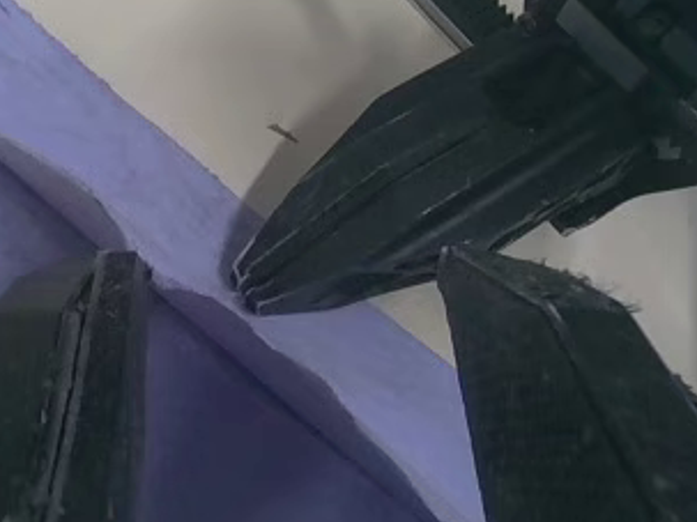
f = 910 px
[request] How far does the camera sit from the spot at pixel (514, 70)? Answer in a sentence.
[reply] It's 158 millimetres away.
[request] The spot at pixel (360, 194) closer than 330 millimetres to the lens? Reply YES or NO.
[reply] YES
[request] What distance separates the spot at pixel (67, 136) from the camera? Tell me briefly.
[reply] 132 millimetres, roughly.
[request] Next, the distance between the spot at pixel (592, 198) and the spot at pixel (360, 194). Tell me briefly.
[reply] Somewhere around 49 millimetres.
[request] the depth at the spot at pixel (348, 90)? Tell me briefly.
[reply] Close to 202 millimetres.
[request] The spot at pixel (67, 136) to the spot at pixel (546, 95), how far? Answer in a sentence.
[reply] I'd say 80 millimetres.
